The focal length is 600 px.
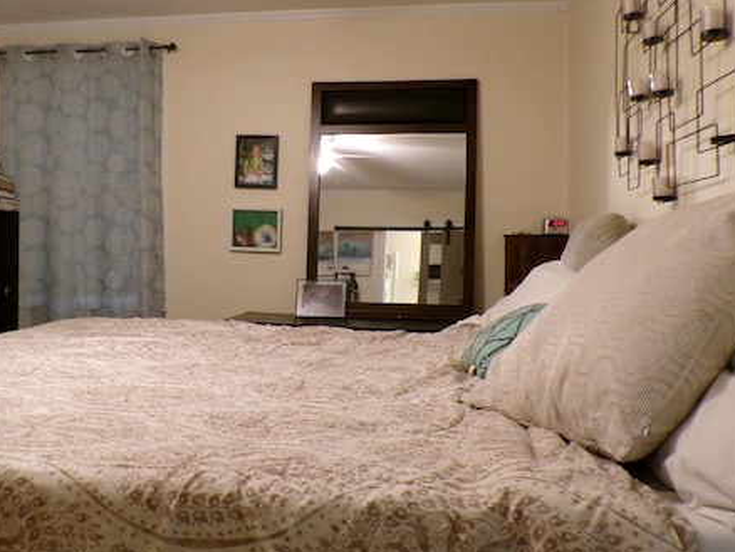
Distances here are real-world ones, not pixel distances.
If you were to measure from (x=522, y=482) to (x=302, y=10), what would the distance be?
3.48 m

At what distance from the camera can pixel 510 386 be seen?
1092mm

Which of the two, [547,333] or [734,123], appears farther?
[734,123]

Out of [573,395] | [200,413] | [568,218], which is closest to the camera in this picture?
[573,395]

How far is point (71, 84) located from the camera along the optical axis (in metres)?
3.75

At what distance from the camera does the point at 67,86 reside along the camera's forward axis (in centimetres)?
375

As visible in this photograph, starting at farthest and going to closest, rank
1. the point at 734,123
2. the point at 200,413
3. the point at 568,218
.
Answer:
the point at 568,218 > the point at 734,123 > the point at 200,413

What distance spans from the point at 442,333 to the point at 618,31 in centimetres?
142

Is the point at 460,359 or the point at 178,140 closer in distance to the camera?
the point at 460,359

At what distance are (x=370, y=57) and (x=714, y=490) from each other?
10.9ft

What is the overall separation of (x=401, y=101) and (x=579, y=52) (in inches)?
39.4

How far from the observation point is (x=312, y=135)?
12.0 feet

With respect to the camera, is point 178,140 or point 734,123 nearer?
point 734,123

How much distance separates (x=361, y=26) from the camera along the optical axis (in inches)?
143

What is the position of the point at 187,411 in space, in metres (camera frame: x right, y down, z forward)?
(-0.35, 0.26, 1.14)

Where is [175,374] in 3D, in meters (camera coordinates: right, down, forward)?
(-0.50, 0.26, 1.54)

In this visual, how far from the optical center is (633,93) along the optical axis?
2.06m

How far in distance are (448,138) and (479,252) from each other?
700 millimetres

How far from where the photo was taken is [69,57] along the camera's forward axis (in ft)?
12.3

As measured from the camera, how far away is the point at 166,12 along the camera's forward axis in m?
3.65

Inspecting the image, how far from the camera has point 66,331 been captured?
7.46ft

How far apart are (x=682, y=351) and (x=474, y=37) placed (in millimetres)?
3109

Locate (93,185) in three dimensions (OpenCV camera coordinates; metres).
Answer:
(-1.74, -0.57, 3.74)
